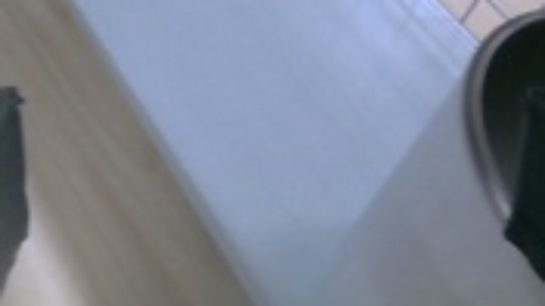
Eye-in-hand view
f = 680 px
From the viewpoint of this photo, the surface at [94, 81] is 26.0cm away.
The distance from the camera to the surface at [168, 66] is 26.2cm.
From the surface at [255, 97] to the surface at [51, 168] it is 8.3cm.
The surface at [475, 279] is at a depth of 14.4cm.
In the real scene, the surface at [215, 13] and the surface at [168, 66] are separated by 3.7cm, point to point.
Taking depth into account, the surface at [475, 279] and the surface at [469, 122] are 3.3cm apart.
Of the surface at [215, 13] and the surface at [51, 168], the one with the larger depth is the surface at [215, 13].
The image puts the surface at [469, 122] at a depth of 13.8cm.
